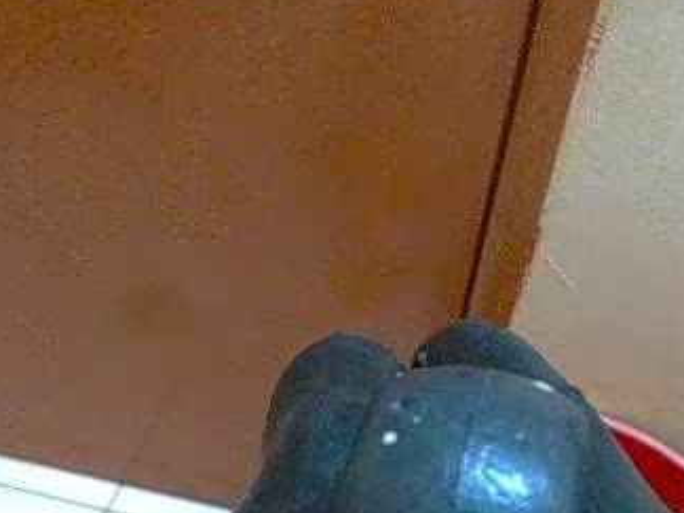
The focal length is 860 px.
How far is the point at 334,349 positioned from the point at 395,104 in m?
0.532

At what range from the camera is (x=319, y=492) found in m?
0.065

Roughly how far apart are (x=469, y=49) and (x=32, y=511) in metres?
0.688

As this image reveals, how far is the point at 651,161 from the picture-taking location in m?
0.583

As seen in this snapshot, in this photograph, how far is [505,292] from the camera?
2.210 ft

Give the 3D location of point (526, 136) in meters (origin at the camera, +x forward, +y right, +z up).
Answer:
(0.592, 0.127, 0.082)

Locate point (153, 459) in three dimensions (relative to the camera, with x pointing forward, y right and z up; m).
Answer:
(0.919, -0.205, -0.220)

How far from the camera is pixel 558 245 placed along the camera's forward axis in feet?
2.098

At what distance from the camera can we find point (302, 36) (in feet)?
1.959

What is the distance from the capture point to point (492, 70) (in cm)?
57.6

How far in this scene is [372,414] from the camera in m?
0.062

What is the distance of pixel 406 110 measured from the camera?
609 mm

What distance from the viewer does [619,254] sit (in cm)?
63.0

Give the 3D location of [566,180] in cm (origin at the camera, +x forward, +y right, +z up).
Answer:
(60.8, 15.9, 5.3)
